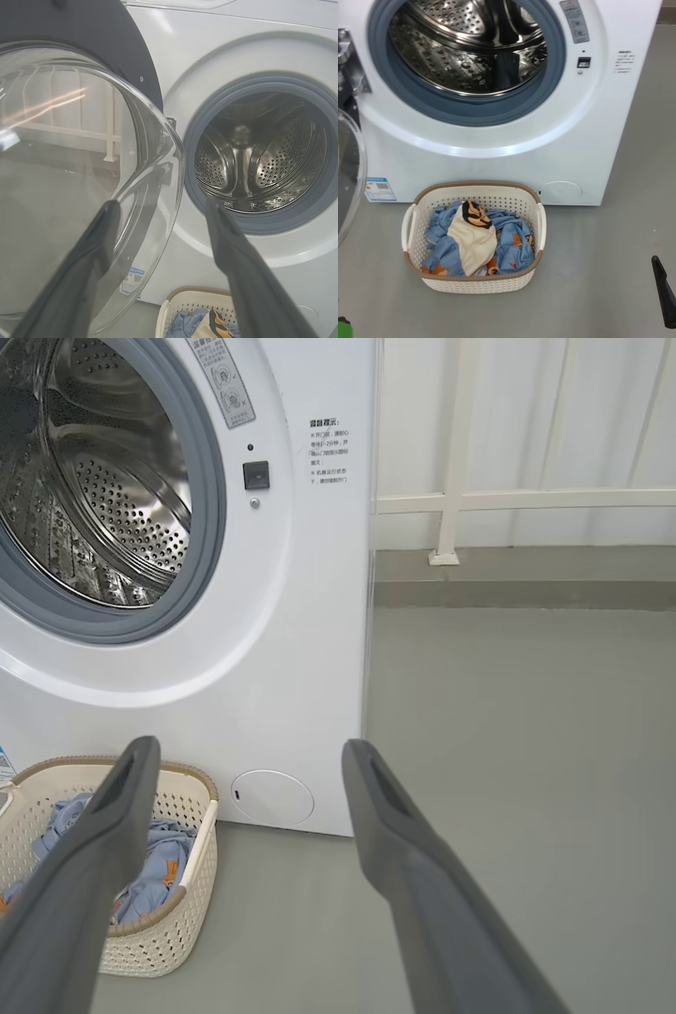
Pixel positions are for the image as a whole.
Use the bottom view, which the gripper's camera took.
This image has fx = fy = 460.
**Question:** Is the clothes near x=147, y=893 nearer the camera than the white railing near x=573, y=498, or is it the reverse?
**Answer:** The clothes.

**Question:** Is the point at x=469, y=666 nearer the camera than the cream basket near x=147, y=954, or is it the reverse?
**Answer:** The cream basket near x=147, y=954.

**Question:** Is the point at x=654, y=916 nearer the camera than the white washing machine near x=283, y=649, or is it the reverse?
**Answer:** The white washing machine near x=283, y=649.

